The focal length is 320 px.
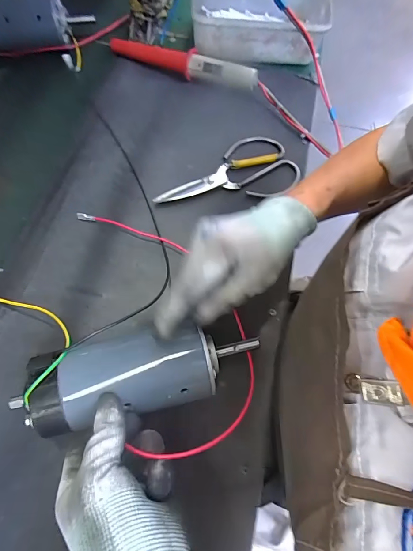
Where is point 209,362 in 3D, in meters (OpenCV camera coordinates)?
(0.002, 0.078, 0.296)

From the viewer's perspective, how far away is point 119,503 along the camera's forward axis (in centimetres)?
19.6

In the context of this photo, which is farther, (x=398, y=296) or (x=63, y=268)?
(x=63, y=268)

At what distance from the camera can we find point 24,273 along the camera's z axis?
0.379 meters

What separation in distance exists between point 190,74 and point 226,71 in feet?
0.197

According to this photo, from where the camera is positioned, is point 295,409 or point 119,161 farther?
point 119,161

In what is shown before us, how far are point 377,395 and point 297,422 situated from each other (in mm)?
62

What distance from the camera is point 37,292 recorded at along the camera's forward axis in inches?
14.57

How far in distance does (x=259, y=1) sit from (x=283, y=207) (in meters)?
0.545

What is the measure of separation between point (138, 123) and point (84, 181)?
12.8 cm

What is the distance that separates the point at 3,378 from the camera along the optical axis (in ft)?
1.082

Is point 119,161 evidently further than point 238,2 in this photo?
No

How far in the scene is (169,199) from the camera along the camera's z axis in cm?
42.1

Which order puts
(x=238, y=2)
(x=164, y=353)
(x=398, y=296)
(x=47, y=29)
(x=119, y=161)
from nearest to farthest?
(x=398, y=296) → (x=164, y=353) → (x=119, y=161) → (x=47, y=29) → (x=238, y=2)

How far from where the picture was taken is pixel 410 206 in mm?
208

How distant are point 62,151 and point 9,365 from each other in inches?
11.72

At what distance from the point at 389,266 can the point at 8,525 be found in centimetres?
38.1

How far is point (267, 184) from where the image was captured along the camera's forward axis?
17.69 inches

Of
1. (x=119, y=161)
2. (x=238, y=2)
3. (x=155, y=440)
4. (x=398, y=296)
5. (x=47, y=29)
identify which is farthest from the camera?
(x=238, y=2)

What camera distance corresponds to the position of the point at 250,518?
310 mm

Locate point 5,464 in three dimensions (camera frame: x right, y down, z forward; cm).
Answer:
(-19.1, 17.8, 30.4)

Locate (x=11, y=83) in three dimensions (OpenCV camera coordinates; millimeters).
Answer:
(-334, -330, 533)

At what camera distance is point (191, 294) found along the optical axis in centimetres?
25.5
